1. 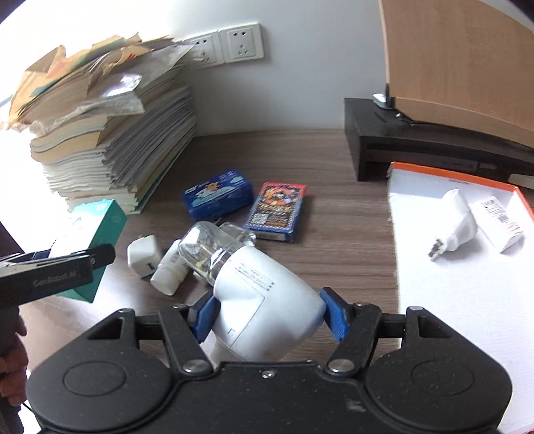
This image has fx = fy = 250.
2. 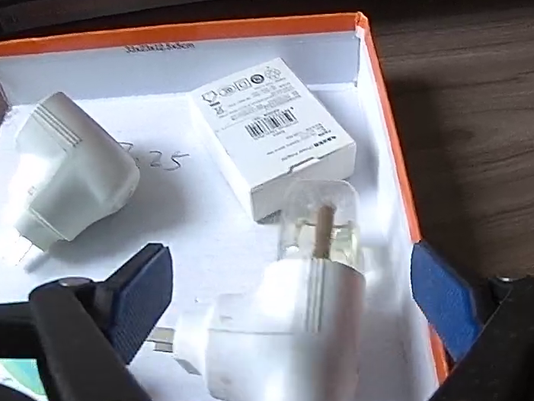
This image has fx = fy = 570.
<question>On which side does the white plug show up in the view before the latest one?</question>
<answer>Right.</answer>
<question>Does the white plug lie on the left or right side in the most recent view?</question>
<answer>Left.</answer>
